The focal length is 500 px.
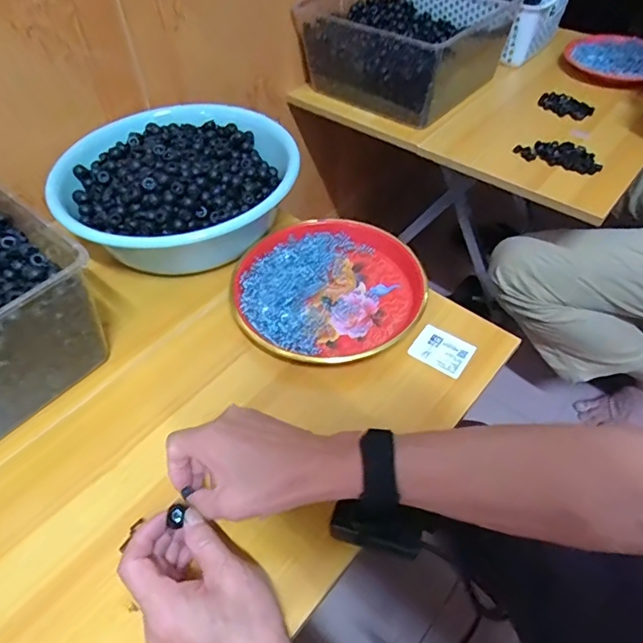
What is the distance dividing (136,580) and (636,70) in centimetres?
103.4

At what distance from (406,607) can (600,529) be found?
566 mm

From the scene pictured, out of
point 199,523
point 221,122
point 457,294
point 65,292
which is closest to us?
point 199,523

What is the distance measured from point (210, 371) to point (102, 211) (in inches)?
9.03

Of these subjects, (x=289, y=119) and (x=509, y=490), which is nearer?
(x=509, y=490)

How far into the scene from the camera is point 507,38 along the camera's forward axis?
2.810 ft

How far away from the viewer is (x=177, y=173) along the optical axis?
565mm

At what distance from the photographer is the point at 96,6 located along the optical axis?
59.0cm

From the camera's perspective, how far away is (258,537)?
41.9 cm

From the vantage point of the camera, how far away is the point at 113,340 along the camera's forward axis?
0.56 m

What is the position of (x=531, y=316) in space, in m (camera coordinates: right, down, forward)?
(0.340, -0.009, 0.807)

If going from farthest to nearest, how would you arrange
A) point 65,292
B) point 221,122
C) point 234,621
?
1. point 221,122
2. point 65,292
3. point 234,621

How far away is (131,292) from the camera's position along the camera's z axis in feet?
1.95

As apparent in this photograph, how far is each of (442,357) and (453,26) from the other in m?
0.70

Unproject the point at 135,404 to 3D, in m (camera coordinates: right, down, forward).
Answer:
(-0.204, 0.091, 0.544)

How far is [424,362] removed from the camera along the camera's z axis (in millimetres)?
520

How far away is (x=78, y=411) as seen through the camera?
52.6 cm

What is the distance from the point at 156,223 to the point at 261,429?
11.79 inches

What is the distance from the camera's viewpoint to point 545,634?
544 millimetres

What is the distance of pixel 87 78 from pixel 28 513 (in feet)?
1.70

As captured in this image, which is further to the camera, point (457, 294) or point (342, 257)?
point (457, 294)

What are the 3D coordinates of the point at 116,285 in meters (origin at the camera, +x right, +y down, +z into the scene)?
(-0.249, -0.043, 0.599)

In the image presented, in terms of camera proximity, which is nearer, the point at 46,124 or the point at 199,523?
the point at 199,523
